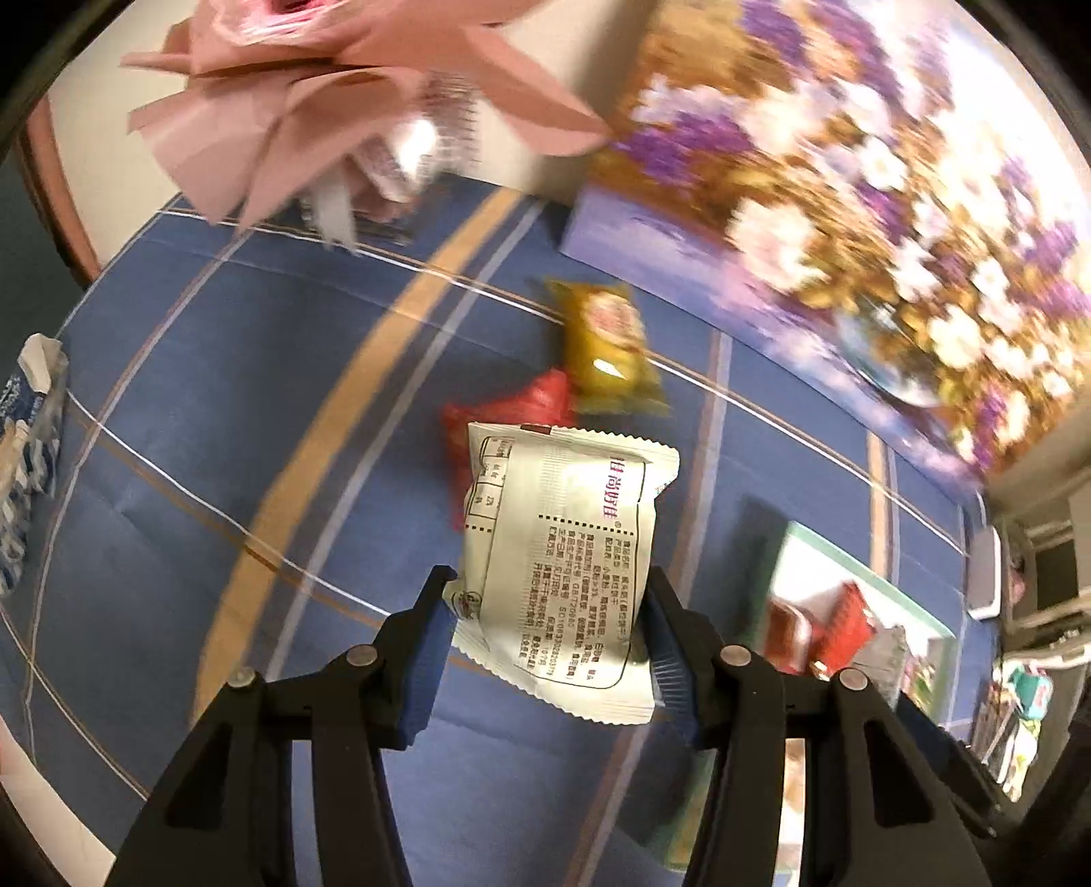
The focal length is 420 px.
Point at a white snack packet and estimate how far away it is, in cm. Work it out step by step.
Location: (565, 560)
Opposite edges: (463, 548), (647, 571)
Size in pixels = √((647 - 463)² + (571 - 548)²) = 185 px
Actual size ≈ 4.9 cm
Depth = focal length · actual size / size in pixels = 420 · 4.9 / 185 = 11.1 cm
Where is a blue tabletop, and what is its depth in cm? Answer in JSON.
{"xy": [238, 410], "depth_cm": 21.7}
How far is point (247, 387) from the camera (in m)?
0.22
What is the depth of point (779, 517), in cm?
27.3
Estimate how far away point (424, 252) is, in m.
0.30
